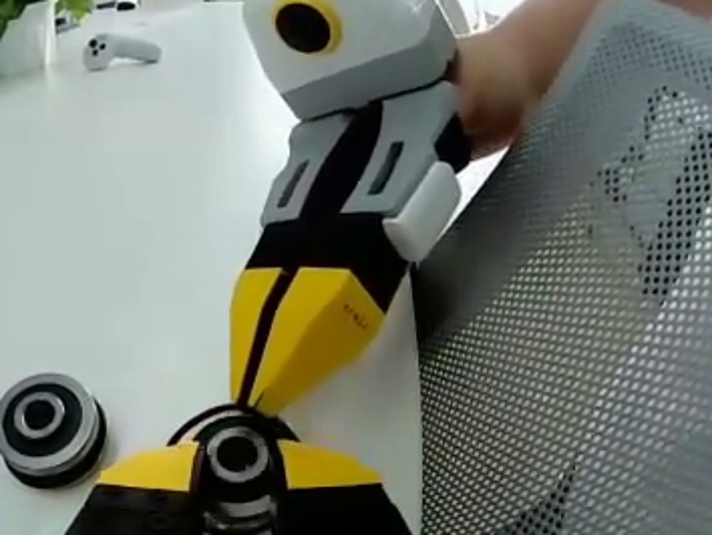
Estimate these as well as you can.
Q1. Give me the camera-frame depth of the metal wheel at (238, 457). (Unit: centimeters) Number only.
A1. 12.1

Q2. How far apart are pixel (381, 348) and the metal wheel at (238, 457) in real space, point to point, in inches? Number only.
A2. 3.4

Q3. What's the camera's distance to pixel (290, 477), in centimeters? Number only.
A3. 9.6

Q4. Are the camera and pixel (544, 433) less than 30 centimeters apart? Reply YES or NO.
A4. YES.

